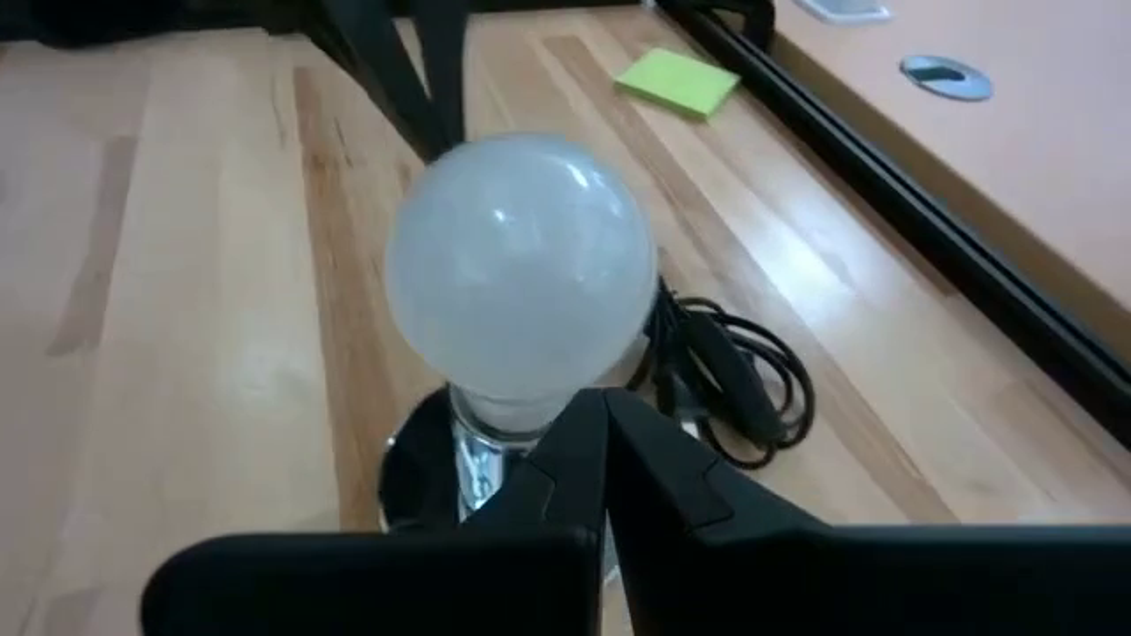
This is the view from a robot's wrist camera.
Operator: A helper must lay a rope straight from the camera to one object. Which requires the longest rope, the bulb or the green sticky note? Return JSON.
Robot: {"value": "the green sticky note"}
Operator: In OpenGL-style texture coordinates with v = 0 at the bottom of the image, which has the smaller v, the green sticky note or the bulb? Return JSON.
Robot: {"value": "the bulb"}
